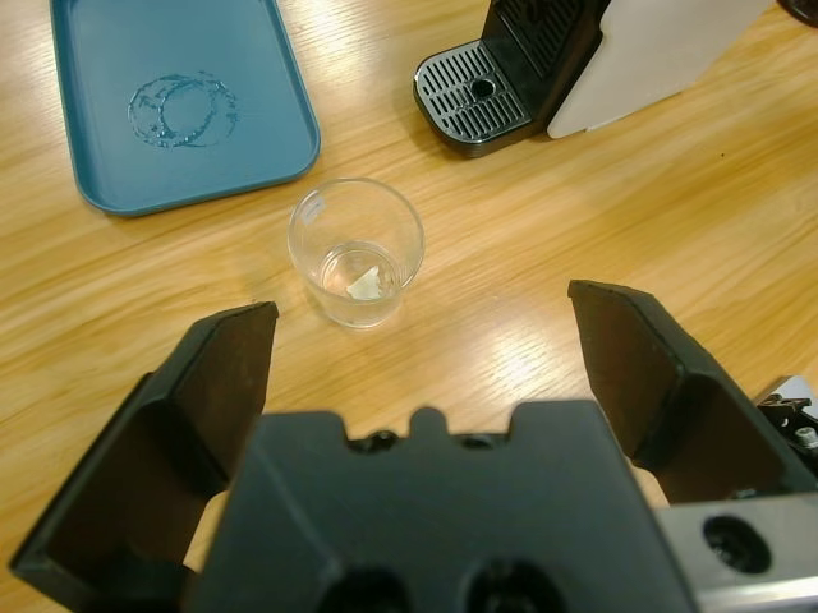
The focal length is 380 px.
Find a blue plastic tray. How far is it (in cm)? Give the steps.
Position in the image: (185, 102)
Opposite edges: (65, 111), (299, 78)
Size in pixels = √((299 − 65)² + (111 − 78)²) = 236 px
Actual size ≈ 17.2 cm
Depth = focal length × actual size ÷ size in pixels = 380 × 17.2 ÷ 236 = 27.7 cm
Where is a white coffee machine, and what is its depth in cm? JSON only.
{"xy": [557, 67], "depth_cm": 25.5}
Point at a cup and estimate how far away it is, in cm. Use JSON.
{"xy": [353, 233], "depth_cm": 28.7}
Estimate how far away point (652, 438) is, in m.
0.081
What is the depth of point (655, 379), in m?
0.078
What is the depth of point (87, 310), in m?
0.250
